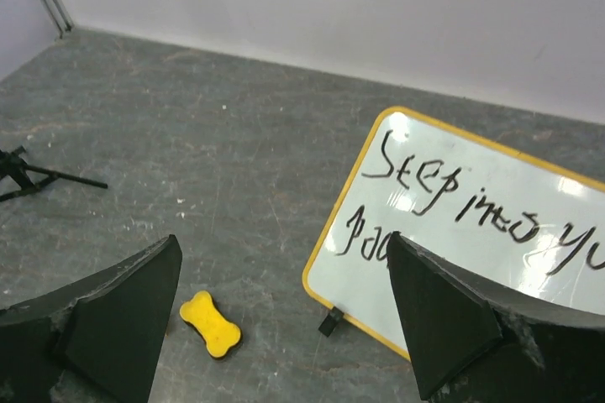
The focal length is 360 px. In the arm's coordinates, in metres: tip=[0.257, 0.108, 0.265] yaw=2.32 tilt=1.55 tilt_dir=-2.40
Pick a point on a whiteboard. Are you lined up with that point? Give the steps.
Whiteboard: pixel (537, 227)
Spot straight below the gripper: (298, 381)
Error right in the picture ≈ 0.202 m
Error up in the picture ≈ 0.087 m
Picture right, in the arm's axes = (cos(yaw), sin(yaw)) = (cos(2.32), sin(2.32)) = (-0.681, 0.732)
Picture up, in the arm's axes = (-sin(yaw), cos(yaw)) = (-0.732, -0.681)
Move = error right * picture right + error up * picture up = 0.202 * (-0.681, 0.732) + 0.087 * (-0.732, -0.681) = (-0.201, 0.089) m
Target = tip + move = (0.257, 0.108) + (-0.201, 0.089) = (0.056, 0.197) m
Distance to move = sqrt((-0.201)^2 + 0.089^2) = 0.220 m
Lined up (within 0.02 m)? 0.220 >= 0.02, so no
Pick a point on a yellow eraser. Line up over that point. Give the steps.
Yellow eraser: pixel (221, 333)
Spot straight below the gripper: (298, 381)
Error right in the picture ≈ -0.077 m
Error up in the picture ≈ 0.042 m
Picture right, in the arm's axes = (cos(yaw), sin(yaw)) = (cos(2.32), sin(2.32)) = (-0.681, 0.732)
Picture up, in the arm's axes = (-sin(yaw), cos(yaw)) = (-0.732, -0.681)
Move = error right * picture right + error up * picture up = -0.077 * (-0.681, 0.732) + 0.042 * (-0.732, -0.681) = (0.022, -0.085) m
Target = tip + move = (0.257, 0.108) + (0.022, -0.085) = (0.279, 0.023) m
Distance to move = sqrt(0.022^2 + (-0.085)^2) = 0.088 m
Lined up already (within 0.02 m)? 0.088 >= 0.02, so no
